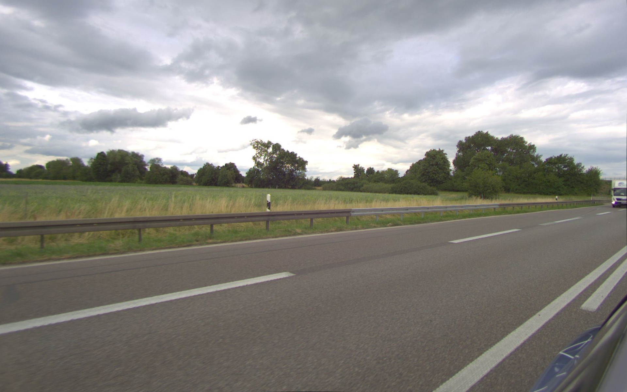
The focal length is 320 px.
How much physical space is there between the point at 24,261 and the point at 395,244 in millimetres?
8525

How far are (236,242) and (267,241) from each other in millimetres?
886

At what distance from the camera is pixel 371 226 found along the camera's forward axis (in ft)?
44.5

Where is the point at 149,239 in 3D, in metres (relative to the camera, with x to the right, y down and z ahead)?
(-4.66, 1.32, 9.47)

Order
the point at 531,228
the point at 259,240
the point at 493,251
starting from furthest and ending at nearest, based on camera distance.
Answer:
the point at 531,228, the point at 259,240, the point at 493,251

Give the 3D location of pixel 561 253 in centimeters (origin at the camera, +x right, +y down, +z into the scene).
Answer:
(630, 146, 810)

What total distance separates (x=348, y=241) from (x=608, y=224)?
14.3 metres

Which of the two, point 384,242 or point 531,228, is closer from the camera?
point 384,242

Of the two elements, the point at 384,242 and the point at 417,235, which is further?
the point at 417,235

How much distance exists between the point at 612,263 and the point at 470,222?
899 centimetres

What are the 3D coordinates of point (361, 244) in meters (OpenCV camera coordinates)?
(1.46, 1.41, 9.10)

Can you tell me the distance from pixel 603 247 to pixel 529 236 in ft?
7.21

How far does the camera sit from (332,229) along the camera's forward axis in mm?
12025

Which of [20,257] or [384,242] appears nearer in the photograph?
[20,257]

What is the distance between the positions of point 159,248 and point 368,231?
23.7ft

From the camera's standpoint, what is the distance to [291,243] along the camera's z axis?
907 cm

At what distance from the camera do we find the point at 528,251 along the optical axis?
833 centimetres

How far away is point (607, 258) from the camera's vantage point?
24.4ft

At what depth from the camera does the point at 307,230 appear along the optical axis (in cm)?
1138

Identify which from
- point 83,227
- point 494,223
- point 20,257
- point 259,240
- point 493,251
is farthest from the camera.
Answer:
point 494,223

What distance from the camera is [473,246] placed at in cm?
903

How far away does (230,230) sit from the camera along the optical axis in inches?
441

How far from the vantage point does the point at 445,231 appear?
1233 centimetres
